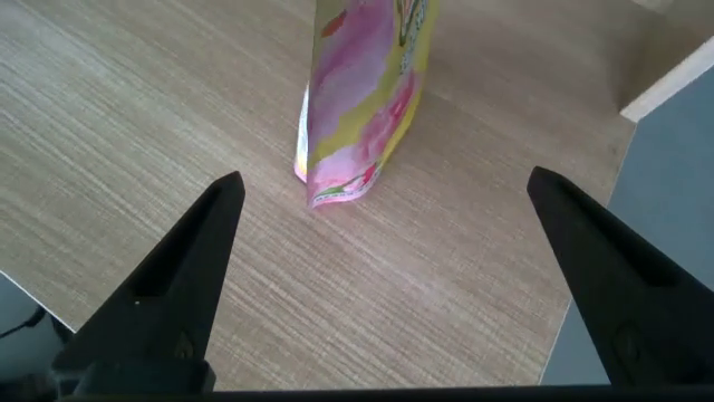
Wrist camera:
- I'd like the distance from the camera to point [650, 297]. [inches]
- 3 inches
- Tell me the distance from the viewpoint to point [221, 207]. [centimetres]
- 10 centimetres
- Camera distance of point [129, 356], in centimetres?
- 6 centimetres
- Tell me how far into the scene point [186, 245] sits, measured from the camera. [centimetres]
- 9 centimetres
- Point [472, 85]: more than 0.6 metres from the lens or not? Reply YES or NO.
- NO
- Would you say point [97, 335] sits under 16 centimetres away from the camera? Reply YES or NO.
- YES
